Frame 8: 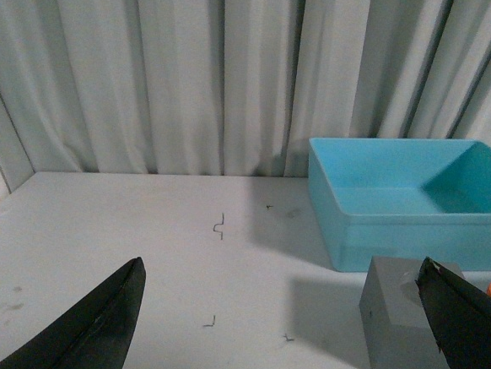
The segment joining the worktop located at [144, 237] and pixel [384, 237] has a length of 34 cm.
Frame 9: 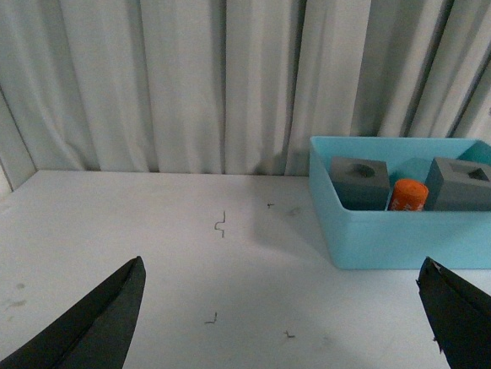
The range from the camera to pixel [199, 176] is 68 cm.
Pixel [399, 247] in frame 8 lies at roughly 43 cm from the camera.
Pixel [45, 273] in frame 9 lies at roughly 45 cm from the camera.
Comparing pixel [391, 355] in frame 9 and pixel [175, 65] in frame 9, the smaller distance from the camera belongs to pixel [391, 355] in frame 9.
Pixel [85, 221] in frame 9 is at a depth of 55 cm.
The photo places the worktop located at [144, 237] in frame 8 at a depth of 51 cm.
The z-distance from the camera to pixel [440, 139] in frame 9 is 60 cm.
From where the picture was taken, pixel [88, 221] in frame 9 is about 55 cm away.
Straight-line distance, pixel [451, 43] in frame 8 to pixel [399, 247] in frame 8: 34 cm.
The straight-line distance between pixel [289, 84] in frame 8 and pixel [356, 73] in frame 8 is 11 cm.
